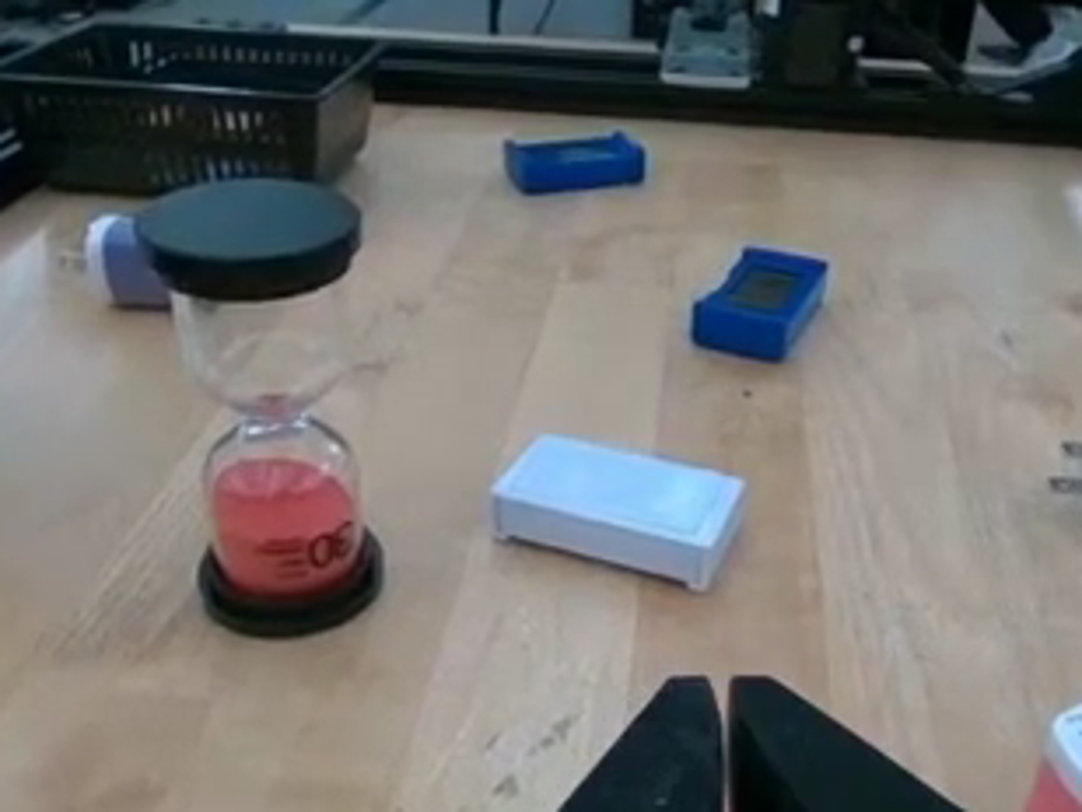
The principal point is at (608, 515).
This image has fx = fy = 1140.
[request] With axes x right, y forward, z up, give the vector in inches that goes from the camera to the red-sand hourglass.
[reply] -2.9, 10.0, 1.0
